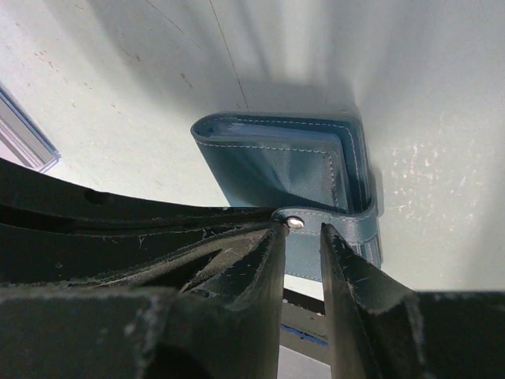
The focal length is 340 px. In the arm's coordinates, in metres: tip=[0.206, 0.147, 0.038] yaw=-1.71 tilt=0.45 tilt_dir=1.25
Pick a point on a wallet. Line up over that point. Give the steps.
Wallet: pixel (287, 162)
Going straight down, the gripper lands at: (311, 214)
Gap right in the picture ≈ -0.012 m
Gap up in the picture ≈ 0.026 m
Picture right, in the arm's axes = (cos(yaw), sin(yaw)) = (cos(-1.71), sin(-1.71)) = (-0.139, -0.990)
Picture up, in the arm's axes = (-sin(yaw), cos(yaw)) = (0.990, -0.139)
Move = gap right * picture right + gap up * picture up = -0.012 * (-0.139, -0.990) + 0.026 * (0.990, -0.139) = (0.027, 0.008) m
Goal = tip + move = (0.206, 0.147) + (0.027, 0.008) = (0.233, 0.155) m
Length of the move = sqrt(0.027^2 + 0.008^2) = 0.028 m
Lined up before the move (within 0.02 m)? 0.028 >= 0.02, so no
